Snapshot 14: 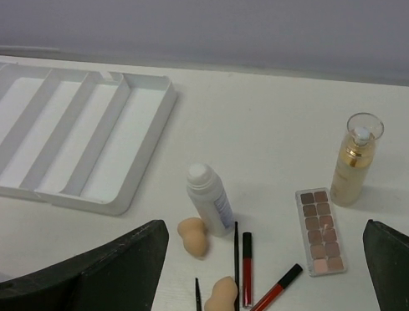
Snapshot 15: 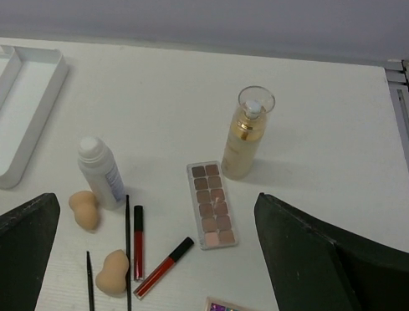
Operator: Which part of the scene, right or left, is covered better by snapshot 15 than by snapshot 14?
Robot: right
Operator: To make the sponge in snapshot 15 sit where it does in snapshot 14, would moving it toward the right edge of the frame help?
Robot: yes
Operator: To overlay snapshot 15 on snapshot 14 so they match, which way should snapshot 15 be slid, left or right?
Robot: right
